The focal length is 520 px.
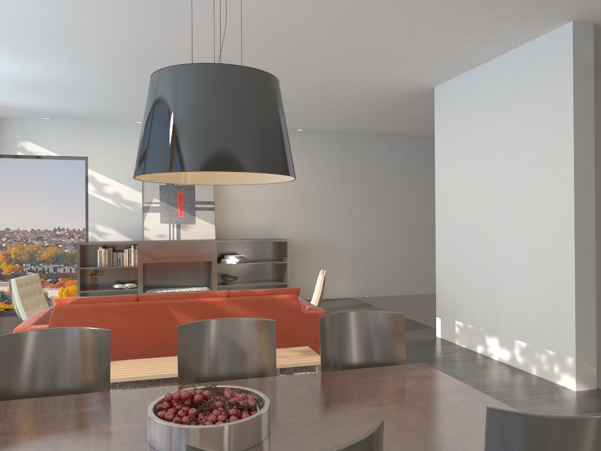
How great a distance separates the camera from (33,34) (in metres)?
4.65

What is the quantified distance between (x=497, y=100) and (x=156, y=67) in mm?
3635

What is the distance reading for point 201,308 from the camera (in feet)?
14.5

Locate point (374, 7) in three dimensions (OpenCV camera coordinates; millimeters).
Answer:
(585, -1691, 4133)

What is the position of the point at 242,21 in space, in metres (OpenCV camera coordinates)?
(-0.49, -1.68, 4.39)

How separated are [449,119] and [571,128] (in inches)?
76.1

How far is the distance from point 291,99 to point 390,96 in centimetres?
135

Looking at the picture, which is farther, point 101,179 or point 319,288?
point 101,179

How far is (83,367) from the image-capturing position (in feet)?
7.84

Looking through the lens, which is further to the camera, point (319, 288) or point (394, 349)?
point (319, 288)

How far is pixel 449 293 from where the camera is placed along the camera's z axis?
247 inches

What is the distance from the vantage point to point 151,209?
28.6 feet

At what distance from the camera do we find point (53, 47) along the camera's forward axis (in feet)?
16.4

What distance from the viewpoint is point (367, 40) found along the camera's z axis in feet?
16.0

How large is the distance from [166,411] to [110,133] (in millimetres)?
7796

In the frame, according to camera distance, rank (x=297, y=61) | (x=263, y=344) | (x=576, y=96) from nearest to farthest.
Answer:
(x=263, y=344) < (x=576, y=96) < (x=297, y=61)

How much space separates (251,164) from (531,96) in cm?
417

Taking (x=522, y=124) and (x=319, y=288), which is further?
(x=319, y=288)

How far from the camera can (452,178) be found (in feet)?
20.4

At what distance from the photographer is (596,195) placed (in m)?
5.78

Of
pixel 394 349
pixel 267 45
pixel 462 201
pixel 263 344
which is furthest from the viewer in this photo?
pixel 462 201

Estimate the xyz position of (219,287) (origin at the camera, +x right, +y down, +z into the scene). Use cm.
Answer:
(-142, 117, 915)

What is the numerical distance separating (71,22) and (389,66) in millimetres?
3175
